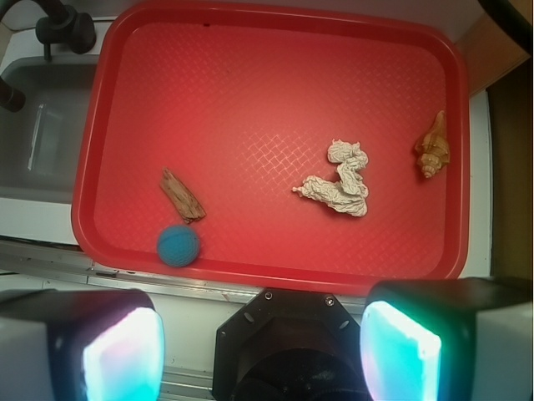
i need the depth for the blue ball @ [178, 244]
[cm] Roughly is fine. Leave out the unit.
25

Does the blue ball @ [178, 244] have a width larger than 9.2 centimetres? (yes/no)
no

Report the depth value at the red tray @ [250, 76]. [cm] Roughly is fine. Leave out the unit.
30

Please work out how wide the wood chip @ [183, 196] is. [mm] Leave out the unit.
22

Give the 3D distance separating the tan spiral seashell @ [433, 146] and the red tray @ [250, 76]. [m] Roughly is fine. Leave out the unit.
0.20

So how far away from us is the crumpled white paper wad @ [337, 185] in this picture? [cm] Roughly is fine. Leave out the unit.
27

